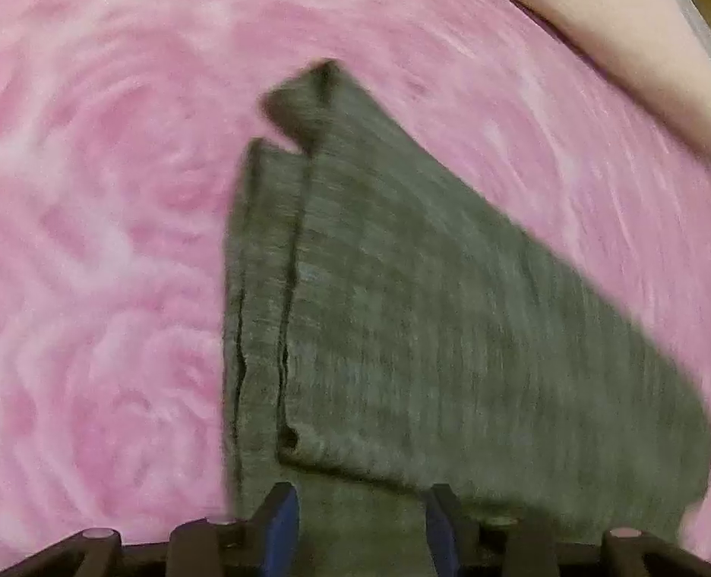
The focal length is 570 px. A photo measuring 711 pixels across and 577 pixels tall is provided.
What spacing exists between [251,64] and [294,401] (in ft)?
0.599

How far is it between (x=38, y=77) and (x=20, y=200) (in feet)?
0.209

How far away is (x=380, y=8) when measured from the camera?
1.277 feet

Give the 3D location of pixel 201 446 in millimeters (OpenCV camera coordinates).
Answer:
(-57, 58, 198)

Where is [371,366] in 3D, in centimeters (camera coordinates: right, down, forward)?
(0.7, 3.5, 25.3)

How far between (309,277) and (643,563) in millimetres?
195

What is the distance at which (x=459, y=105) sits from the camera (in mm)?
402

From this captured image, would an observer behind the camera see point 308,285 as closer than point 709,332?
Yes

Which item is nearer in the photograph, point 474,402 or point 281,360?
point 281,360

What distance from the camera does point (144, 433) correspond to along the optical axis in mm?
187

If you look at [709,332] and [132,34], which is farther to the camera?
[709,332]

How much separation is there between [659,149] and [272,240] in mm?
692

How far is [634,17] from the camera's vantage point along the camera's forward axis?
60.6 centimetres

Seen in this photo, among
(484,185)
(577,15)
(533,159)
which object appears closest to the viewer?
(484,185)

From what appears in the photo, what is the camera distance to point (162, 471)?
18.5 cm

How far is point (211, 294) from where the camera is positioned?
0.225m

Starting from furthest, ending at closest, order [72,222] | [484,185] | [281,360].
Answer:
[484,185] → [281,360] → [72,222]

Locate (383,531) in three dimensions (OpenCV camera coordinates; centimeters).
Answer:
(1.2, 9.9, 21.6)

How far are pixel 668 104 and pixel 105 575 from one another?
85.9cm

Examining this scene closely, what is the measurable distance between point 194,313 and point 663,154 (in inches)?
29.53

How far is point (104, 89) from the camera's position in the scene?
8.94 inches

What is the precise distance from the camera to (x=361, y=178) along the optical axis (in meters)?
0.292

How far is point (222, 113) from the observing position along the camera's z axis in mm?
263
